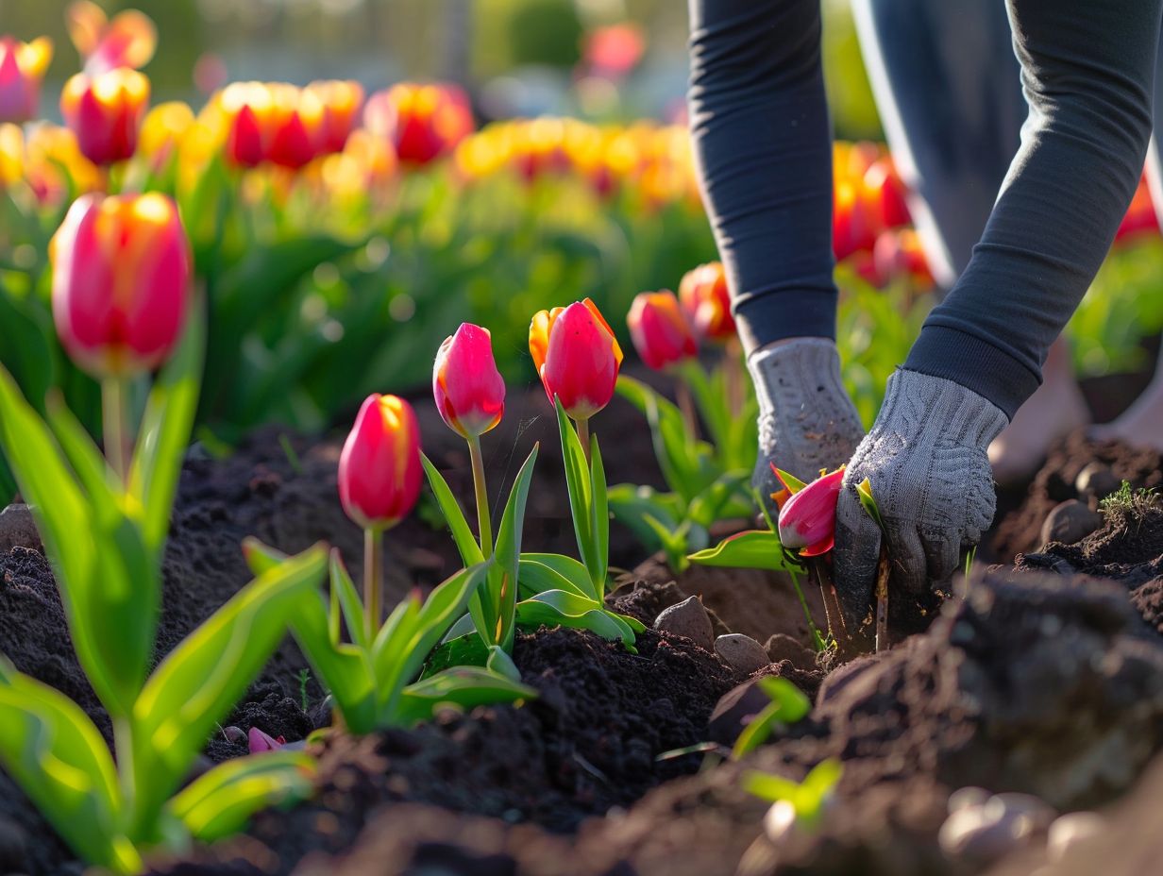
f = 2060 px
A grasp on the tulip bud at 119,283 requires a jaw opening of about 58 mm.
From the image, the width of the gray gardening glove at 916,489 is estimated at 89 mm.
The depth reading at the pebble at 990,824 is 865 mm.
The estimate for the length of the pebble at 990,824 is 50 mm.
